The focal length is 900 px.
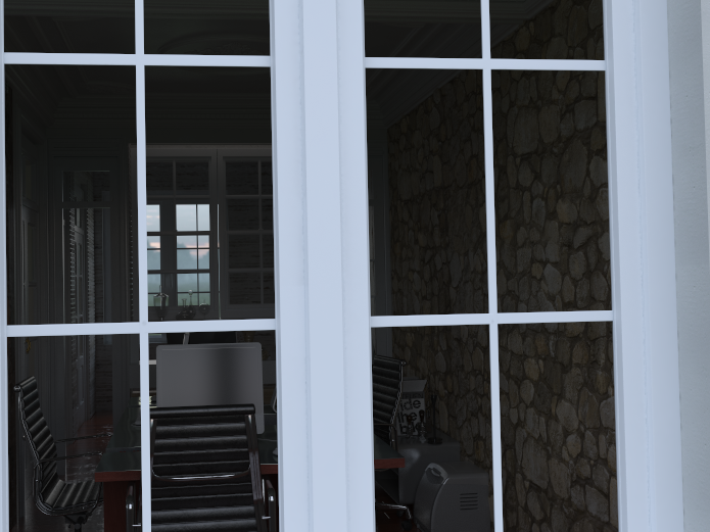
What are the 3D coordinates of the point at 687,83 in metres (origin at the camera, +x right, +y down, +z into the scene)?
(0.69, -0.38, 1.93)

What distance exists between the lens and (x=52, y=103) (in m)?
6.79

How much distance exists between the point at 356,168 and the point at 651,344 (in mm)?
736

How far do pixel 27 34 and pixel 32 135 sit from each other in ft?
4.70

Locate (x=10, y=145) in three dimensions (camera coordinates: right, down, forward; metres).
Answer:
(-2.20, -0.77, 5.65)

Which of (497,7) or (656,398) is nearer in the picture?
(656,398)

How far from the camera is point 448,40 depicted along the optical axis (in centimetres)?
556

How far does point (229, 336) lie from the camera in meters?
5.69

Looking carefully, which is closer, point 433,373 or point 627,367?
point 627,367

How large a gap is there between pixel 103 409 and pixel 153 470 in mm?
7726

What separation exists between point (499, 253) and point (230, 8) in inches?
77.5

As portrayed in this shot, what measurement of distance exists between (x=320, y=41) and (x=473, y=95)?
3705 mm

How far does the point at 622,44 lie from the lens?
2.00 metres

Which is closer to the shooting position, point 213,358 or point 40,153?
point 213,358

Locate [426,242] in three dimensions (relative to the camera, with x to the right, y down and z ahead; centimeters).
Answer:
(51, -17, 653)

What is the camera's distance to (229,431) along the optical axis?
3.51 m

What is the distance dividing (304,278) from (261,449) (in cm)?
242

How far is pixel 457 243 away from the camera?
579 centimetres

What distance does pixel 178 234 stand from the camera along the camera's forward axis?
765 cm

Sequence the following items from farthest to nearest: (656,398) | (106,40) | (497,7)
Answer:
1. (106,40)
2. (497,7)
3. (656,398)

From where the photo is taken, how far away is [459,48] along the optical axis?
5.51 meters

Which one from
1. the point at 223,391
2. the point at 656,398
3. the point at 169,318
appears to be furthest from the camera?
the point at 169,318

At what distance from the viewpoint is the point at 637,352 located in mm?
1985
